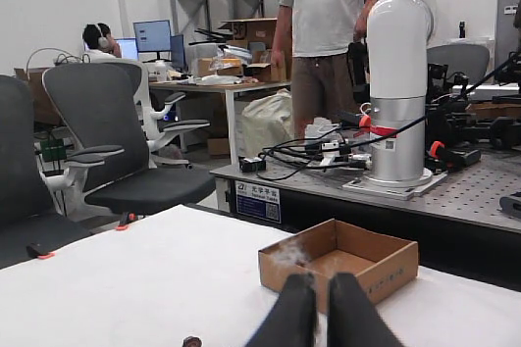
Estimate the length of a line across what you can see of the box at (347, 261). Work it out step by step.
Physical size ~ 21.2 cm
Edges: (260, 277), (418, 250)
Size in pixels = sqrt((418 - 260)**2 + (277 - 250)**2) = 160 px
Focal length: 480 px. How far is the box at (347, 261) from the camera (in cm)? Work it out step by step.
Depth = focal length * physical size / size in pixels = 480 * 21.2 / 160 = 63.6 cm
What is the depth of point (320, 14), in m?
2.099
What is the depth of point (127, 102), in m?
2.375
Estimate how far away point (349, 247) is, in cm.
73.2
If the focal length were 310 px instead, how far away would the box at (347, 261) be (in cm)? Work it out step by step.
Depth = focal length * physical size / size in pixels = 310 * 21.2 / 160 = 41.1 cm
